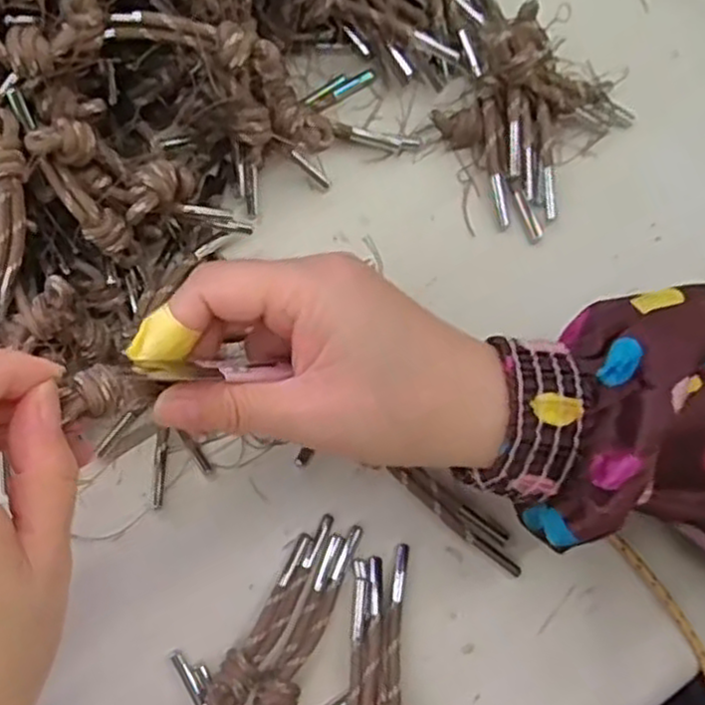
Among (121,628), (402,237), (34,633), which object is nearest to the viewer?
(34,633)

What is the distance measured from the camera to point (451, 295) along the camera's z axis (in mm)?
360

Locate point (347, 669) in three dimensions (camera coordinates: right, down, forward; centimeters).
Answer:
(-0.2, 12.4, 28.5)

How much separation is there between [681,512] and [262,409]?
0.146m

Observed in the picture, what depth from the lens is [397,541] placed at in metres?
0.312

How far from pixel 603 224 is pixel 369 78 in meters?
0.133

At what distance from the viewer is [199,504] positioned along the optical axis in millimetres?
307

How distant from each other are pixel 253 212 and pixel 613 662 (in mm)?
246

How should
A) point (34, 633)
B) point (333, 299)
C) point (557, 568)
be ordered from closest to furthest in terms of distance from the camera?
point (34, 633)
point (333, 299)
point (557, 568)

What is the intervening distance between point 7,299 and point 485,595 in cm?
23.0

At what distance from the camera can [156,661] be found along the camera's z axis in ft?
0.921

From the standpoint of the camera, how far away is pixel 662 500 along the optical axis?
27.1 cm

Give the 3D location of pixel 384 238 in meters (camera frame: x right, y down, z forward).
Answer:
(0.013, -0.052, 0.365)

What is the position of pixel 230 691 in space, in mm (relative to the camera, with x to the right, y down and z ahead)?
(-45, 127, 266)

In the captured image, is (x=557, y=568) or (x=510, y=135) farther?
(x=510, y=135)

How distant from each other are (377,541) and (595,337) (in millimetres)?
115

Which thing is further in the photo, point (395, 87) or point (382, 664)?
point (395, 87)

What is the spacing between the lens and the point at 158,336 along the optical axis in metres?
0.250

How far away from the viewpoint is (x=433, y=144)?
0.386m

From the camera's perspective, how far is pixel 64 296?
0.275 m

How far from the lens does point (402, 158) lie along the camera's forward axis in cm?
38.0

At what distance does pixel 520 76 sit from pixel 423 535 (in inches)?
8.26

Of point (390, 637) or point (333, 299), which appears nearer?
point (333, 299)
